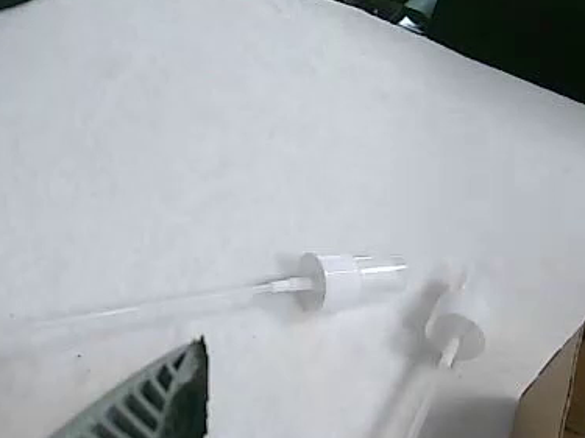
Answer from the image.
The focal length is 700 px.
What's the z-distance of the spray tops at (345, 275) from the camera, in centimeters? The depth is 28.4 centimeters.
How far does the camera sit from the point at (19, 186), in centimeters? I'd estimate 28.7 centimeters.
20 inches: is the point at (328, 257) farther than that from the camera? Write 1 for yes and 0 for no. 0
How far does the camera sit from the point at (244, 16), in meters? I'd say 0.413 meters.
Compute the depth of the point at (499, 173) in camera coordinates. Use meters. Approximately 0.366 meters.
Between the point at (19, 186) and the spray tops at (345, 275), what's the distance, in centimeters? The distance is about 13.9 centimeters.
